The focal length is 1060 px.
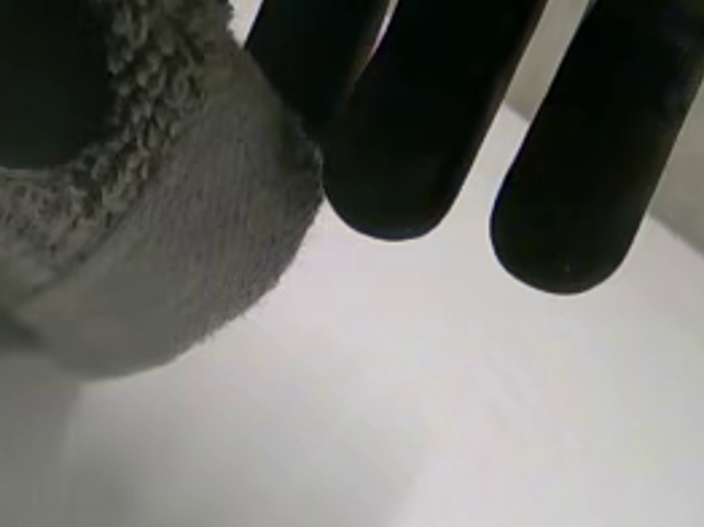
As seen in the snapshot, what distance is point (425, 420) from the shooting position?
0.976ft

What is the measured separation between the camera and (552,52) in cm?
67.4

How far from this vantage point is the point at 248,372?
265mm

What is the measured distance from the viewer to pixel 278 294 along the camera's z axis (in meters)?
0.30

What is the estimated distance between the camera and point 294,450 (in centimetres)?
25.1

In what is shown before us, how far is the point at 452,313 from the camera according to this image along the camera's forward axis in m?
0.37

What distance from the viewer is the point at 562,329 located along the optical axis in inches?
16.47

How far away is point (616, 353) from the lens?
434 millimetres

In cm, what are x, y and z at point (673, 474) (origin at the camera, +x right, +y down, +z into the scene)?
(10.9, 7.2, 37.5)

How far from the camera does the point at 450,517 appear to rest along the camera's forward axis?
0.27 m

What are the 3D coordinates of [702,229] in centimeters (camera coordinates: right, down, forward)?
(21.5, -2.1, 68.0)

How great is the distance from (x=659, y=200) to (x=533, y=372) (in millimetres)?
351

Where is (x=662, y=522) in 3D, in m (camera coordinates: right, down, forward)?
(0.096, 0.081, 0.340)

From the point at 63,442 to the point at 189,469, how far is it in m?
0.03
